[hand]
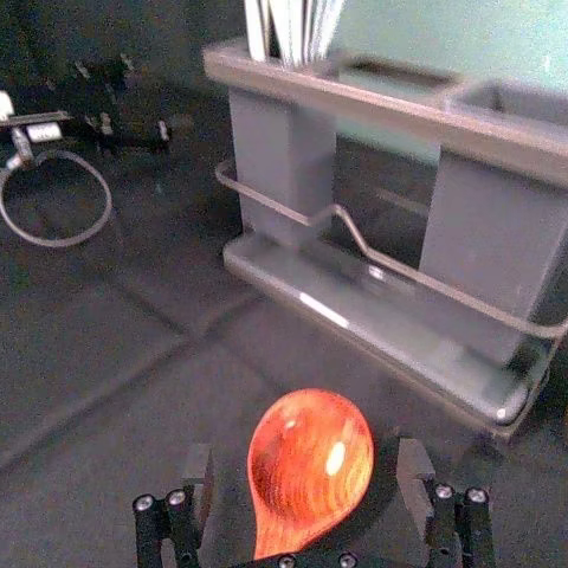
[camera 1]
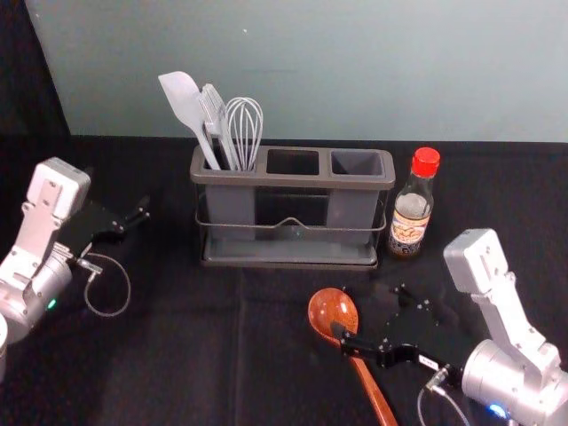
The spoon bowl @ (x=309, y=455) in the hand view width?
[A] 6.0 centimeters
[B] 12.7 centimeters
A
